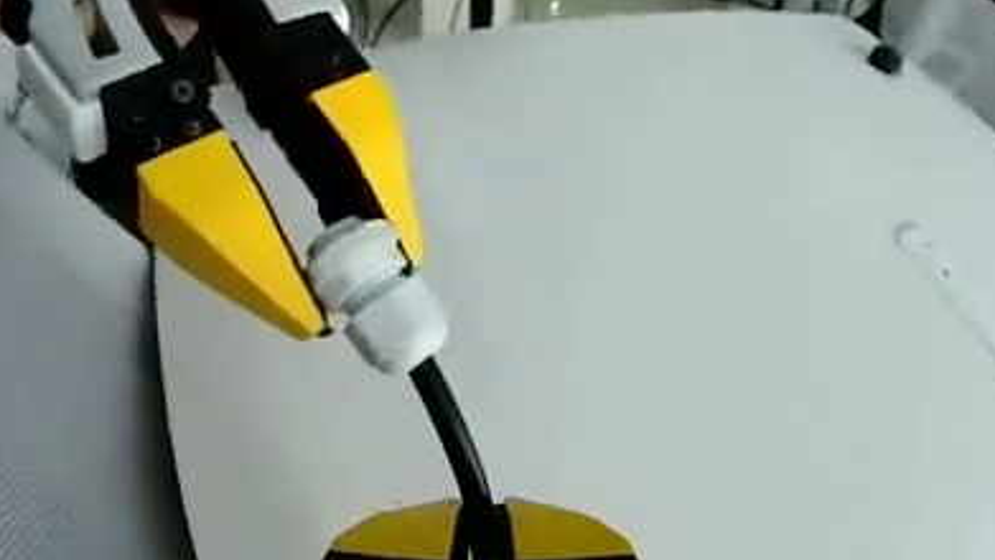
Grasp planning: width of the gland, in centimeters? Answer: 1.9 cm
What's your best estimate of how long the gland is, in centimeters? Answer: 3.3 cm
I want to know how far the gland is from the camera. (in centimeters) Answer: 10.3 cm
